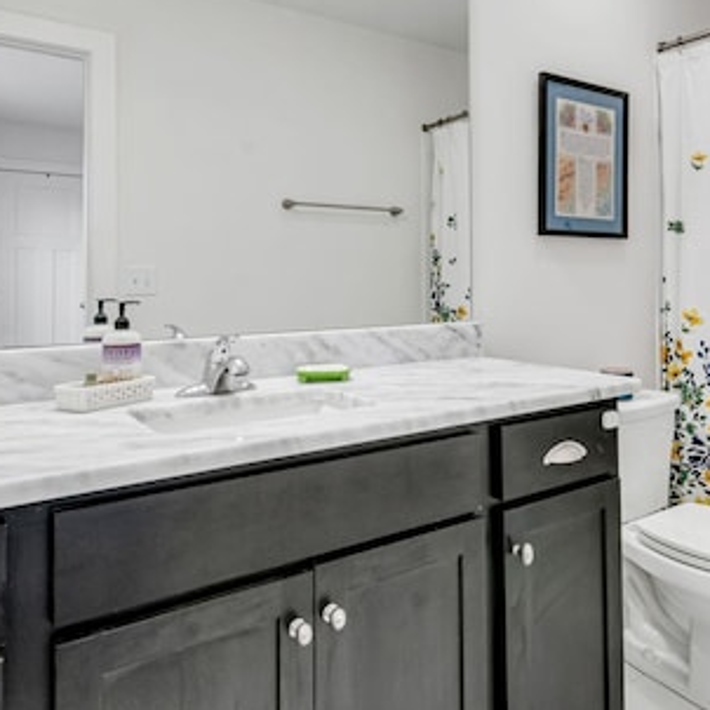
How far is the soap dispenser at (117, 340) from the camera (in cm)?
134.4
